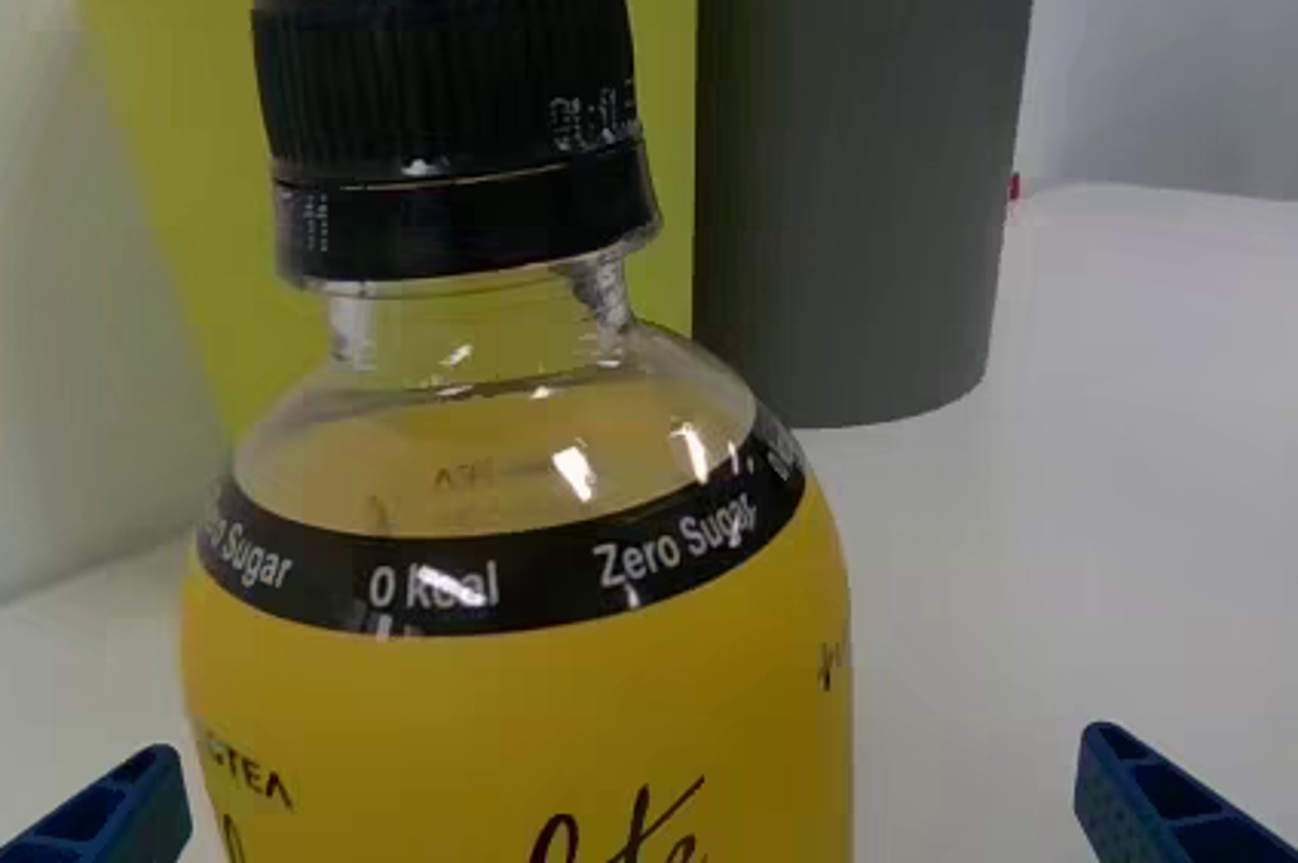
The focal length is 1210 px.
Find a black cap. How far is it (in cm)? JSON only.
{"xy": [430, 120], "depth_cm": 8.6}
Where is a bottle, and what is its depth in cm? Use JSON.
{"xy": [521, 705], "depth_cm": 8.8}
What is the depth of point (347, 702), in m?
0.09
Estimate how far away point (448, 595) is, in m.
0.09
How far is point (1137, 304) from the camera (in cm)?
63.4
